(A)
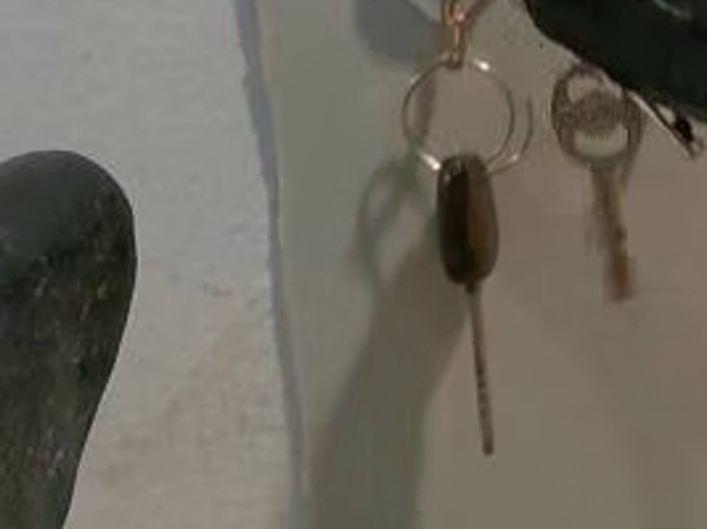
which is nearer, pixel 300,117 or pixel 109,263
pixel 109,263
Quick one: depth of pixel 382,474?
roughly 29.8 centimetres
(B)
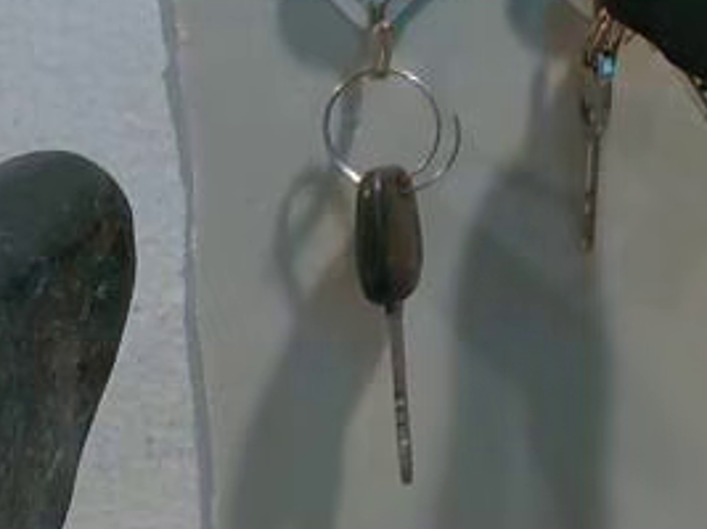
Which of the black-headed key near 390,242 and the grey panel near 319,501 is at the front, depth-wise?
the black-headed key
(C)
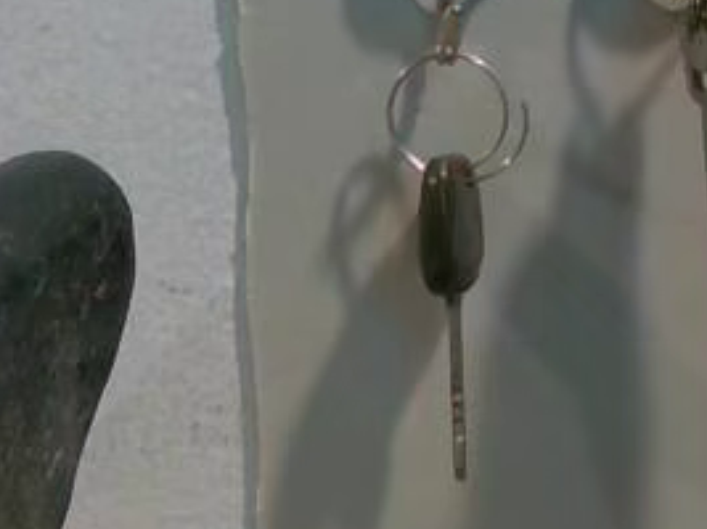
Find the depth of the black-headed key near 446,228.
roughly 23.8 centimetres
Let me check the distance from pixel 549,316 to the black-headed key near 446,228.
roughly 4.9 centimetres
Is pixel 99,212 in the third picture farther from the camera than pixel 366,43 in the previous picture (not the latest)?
no
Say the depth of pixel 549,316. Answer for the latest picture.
roughly 27.2 centimetres
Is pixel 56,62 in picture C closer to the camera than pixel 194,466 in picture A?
yes
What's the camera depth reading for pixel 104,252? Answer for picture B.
roughly 9.4 centimetres
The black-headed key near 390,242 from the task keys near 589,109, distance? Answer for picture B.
roughly 6.5 centimetres
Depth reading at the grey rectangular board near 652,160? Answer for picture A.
roughly 28.1 centimetres
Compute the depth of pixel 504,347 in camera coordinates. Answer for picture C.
roughly 27.3 centimetres
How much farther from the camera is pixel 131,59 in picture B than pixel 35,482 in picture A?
17.1 centimetres
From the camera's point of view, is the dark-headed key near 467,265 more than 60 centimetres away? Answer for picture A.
no
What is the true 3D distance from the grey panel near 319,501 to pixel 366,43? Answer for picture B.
roughly 11.7 centimetres
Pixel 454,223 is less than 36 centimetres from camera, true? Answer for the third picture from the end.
yes
